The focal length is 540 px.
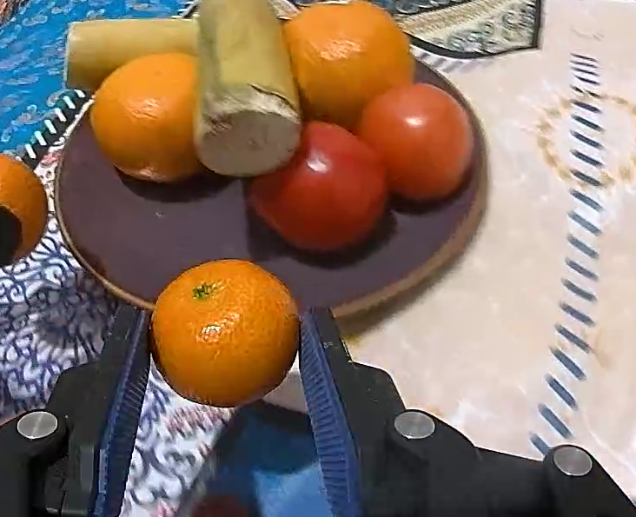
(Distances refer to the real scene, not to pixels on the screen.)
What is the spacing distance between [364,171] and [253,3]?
87mm

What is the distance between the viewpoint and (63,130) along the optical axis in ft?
0.89

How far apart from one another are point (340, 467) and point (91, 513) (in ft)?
0.13

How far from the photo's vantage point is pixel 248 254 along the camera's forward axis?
0.687 feet

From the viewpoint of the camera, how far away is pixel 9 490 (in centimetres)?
5.9

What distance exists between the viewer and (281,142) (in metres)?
0.17

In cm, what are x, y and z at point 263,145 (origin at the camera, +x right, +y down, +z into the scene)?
(-1.7, -3.5, 16.6)

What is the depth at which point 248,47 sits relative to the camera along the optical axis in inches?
6.77

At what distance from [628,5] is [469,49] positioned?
0.380 ft

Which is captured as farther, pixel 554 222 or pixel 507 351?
pixel 554 222

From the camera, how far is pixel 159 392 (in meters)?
0.18

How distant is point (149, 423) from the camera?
6.81 inches

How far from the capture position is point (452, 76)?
0.880ft

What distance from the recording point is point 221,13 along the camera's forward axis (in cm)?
19.2

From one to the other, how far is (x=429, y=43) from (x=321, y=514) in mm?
250

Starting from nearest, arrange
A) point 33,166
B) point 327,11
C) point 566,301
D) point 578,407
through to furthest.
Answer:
point 578,407 → point 566,301 → point 327,11 → point 33,166

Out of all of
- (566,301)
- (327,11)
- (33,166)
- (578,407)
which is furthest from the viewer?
(33,166)

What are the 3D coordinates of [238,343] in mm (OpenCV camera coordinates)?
(-16, 18, 109)

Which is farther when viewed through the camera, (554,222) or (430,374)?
(554,222)

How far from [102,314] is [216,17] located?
4.91 inches

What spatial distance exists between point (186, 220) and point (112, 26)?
10.5 centimetres

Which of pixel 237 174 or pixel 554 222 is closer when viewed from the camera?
pixel 237 174

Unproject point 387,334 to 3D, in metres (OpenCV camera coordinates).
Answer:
(0.025, 0.027, 0.187)
